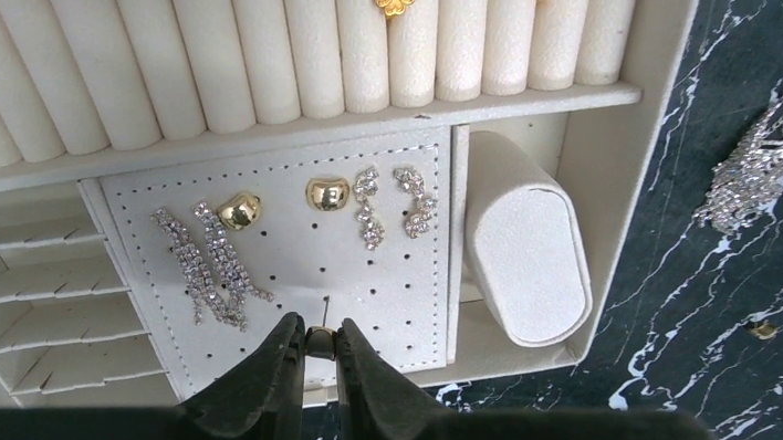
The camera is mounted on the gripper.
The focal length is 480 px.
Operator: Would a leftward move of the gripper carry it away from the jewelry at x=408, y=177? Answer in JSON.
Robot: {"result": true}
Operator: To reach the gold stud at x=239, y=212, does the jewelry need to go left or right, judging by the image? Answer in JSON.
Robot: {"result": "left"}
Operator: Is 0.013 m forward too short, in the sense that the gripper's fingertips would stop short of the jewelry? Answer in JSON.
Robot: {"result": true}
Operator: would the gripper's fingertips end up beyond the gold stud after going 0.05 m forward? Answer in JSON.
Robot: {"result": true}
